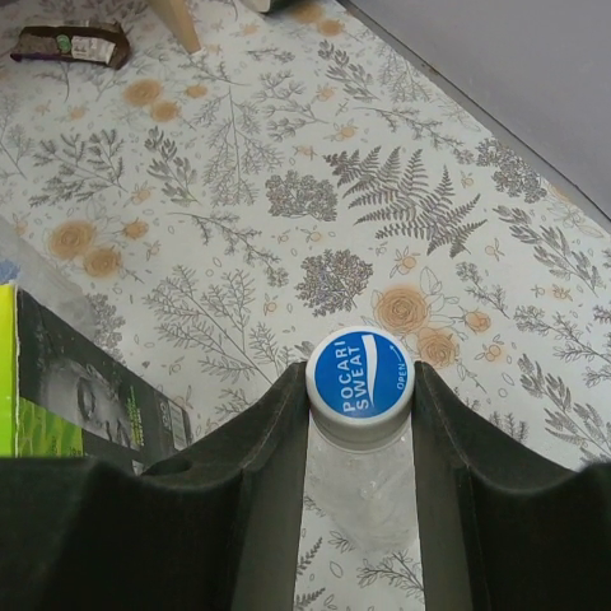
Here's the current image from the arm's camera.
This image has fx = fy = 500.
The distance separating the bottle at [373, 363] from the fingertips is 0.019 m.
